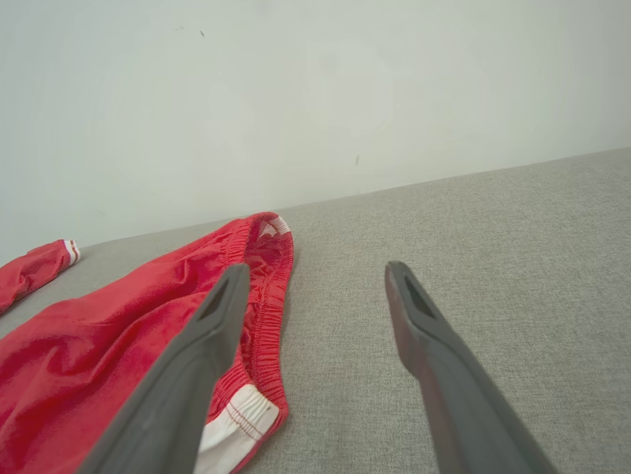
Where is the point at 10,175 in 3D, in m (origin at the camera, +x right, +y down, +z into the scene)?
(-0.680, -0.138, 0.784)

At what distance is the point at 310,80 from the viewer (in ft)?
1.791

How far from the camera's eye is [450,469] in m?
0.060

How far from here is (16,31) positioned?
613 millimetres

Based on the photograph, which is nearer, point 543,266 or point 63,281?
point 543,266

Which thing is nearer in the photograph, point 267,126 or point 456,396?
point 456,396

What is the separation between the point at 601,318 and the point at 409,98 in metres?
0.429

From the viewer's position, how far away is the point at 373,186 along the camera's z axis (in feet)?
1.978

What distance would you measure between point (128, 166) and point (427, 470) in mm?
740

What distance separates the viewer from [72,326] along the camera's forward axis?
228 mm

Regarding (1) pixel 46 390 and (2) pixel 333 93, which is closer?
(1) pixel 46 390

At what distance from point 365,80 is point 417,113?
0.092m

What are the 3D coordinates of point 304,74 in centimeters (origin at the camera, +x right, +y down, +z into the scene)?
(-1.5, -24.7, 54.4)

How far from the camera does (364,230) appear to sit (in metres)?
0.338

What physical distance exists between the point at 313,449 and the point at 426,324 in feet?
0.416

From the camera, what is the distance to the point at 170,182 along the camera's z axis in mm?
696

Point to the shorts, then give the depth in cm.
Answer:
(91, 350), 22.2 cm

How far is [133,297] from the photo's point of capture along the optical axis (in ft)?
0.801
